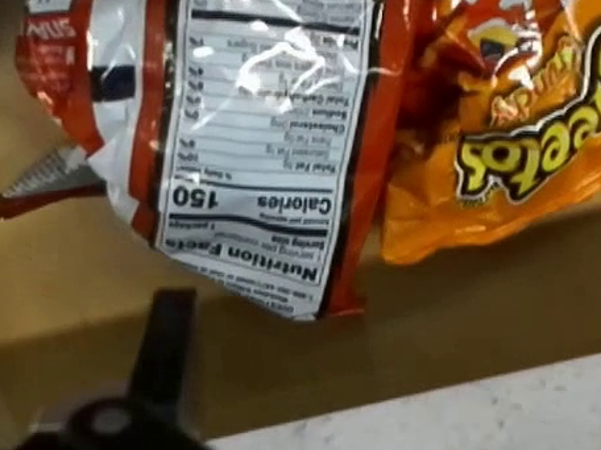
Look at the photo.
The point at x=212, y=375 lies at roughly 36 cm from the camera.
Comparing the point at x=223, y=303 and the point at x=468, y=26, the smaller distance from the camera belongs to the point at x=468, y=26.
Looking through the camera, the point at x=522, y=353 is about 35 cm away.
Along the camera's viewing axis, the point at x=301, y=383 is 36 cm out.
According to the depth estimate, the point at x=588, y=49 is 27 cm from the camera.
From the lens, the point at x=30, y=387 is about 36 cm away.
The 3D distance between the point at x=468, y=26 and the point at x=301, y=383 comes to 16 cm.
